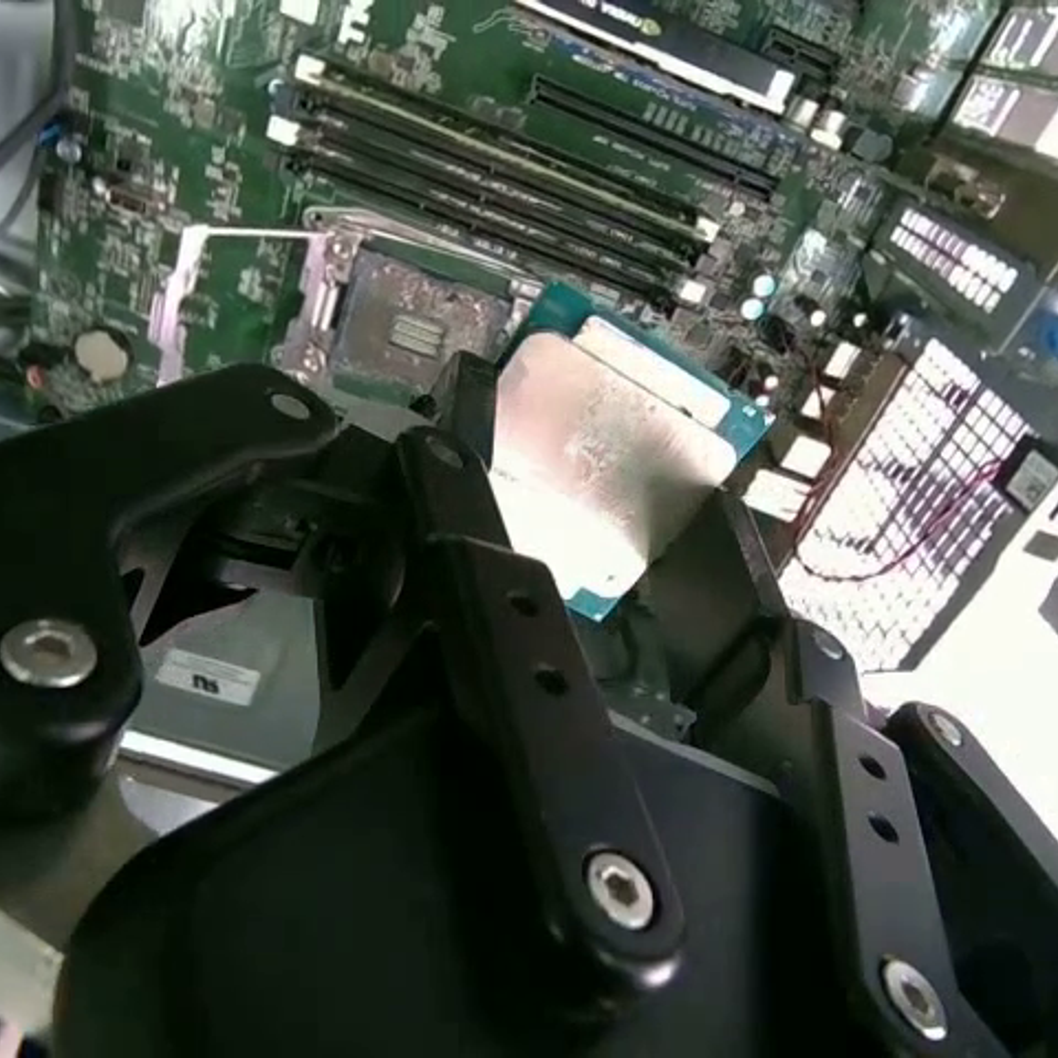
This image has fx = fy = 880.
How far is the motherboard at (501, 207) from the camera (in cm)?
31.5
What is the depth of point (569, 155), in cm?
30.1
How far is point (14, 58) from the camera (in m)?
0.30
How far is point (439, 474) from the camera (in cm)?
10.8
